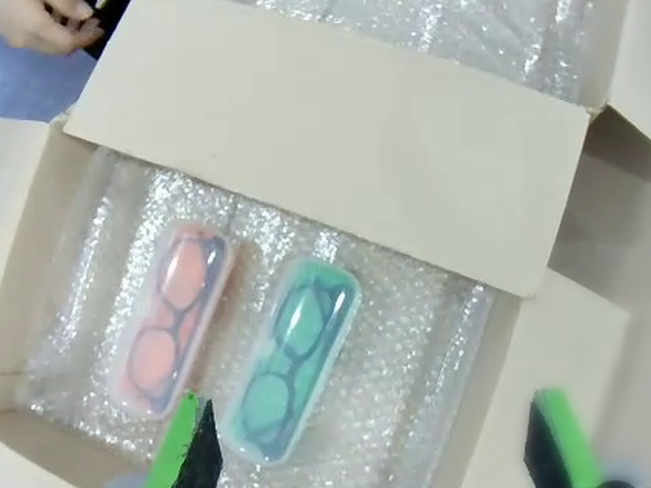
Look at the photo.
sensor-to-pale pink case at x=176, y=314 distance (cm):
44
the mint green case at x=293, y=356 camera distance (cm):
40
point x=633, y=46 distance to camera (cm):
33
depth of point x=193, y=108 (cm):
38
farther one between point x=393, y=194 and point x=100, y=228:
point x=100, y=228
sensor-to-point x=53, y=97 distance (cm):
152
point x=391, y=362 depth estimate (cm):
42
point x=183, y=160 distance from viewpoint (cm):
38
